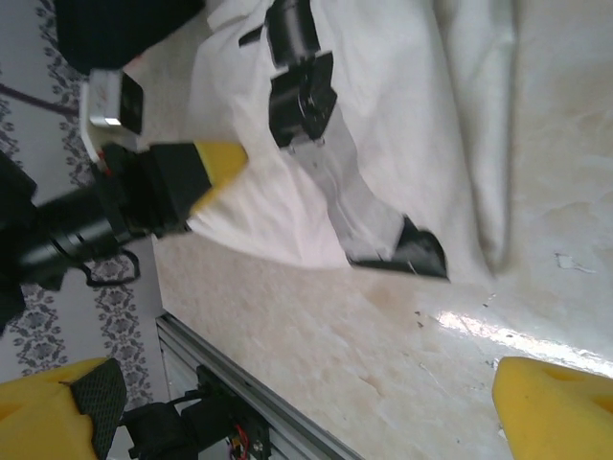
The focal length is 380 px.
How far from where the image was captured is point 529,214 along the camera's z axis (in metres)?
0.193

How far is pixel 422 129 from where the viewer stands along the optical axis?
0.625 feet

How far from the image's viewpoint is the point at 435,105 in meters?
0.186

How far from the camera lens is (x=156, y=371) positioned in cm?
80.7

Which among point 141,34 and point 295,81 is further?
point 141,34

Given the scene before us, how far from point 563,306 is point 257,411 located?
41.5cm

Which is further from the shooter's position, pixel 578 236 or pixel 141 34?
pixel 141 34

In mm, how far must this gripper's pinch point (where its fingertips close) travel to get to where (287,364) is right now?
337

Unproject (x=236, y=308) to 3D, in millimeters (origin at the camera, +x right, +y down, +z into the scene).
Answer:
(-90, 94, 481)

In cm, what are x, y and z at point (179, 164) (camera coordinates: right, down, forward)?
(-9.3, -5.1, 27.6)

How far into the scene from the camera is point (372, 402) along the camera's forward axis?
1.040 ft

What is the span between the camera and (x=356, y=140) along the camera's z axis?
0.233 meters

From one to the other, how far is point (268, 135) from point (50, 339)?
25.38 inches

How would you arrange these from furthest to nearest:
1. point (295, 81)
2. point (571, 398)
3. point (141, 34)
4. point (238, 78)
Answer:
point (141, 34) → point (238, 78) → point (295, 81) → point (571, 398)

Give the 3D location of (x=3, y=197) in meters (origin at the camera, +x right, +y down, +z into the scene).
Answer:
(-0.204, -0.024, 0.250)

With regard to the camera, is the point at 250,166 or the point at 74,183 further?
the point at 74,183

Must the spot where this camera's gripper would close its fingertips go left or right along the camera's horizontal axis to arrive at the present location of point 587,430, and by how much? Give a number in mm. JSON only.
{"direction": "right", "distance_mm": 48}

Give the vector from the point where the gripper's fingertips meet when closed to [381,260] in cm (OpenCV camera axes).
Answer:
(4.4, -2.0, 13.2)

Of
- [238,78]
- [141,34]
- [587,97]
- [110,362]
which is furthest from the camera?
[141,34]

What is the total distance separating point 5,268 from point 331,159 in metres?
0.253

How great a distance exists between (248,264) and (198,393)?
28.9 centimetres

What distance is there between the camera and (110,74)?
284 mm

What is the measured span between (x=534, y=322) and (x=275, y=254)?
0.175 m

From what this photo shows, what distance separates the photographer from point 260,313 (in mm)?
437

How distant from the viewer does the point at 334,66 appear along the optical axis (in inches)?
9.13

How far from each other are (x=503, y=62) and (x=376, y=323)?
194mm

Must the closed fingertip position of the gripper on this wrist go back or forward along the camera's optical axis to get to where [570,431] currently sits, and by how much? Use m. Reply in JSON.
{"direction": "back", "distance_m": 0.025}
